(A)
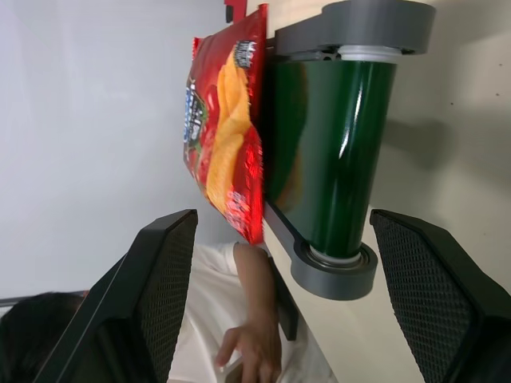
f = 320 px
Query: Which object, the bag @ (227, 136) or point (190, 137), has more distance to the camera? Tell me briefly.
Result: point (190, 137)
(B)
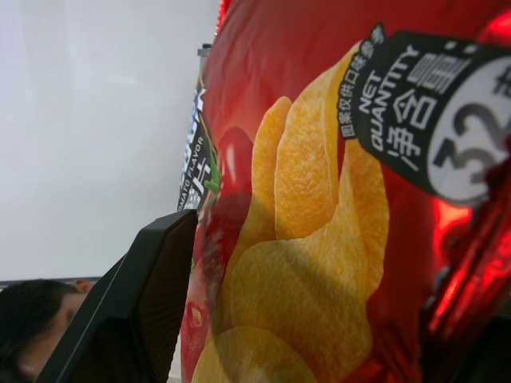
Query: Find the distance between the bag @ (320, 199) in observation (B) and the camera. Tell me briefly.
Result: Somewhere near 7.1 centimetres.
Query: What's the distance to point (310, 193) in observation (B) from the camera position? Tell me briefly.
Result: Close to 7.3 centimetres.
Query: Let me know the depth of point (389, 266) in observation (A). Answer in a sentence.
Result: Its depth is about 9.3 centimetres.
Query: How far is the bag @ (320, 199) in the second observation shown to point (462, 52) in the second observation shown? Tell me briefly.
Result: Roughly 4.0 centimetres in a straight line.
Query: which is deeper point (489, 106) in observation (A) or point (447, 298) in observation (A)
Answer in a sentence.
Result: Point (489, 106) in observation (A), it's more distant.
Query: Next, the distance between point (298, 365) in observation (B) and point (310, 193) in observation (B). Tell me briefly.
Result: Close to 3.8 centimetres.
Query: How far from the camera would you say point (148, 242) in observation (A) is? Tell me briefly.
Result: 7.5 centimetres, roughly.
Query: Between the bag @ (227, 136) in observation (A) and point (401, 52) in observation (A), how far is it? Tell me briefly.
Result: About 11.3 centimetres.
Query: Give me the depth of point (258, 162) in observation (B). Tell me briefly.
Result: 8.8 centimetres, roughly.
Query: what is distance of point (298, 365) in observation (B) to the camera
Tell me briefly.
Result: Roughly 6.7 centimetres.
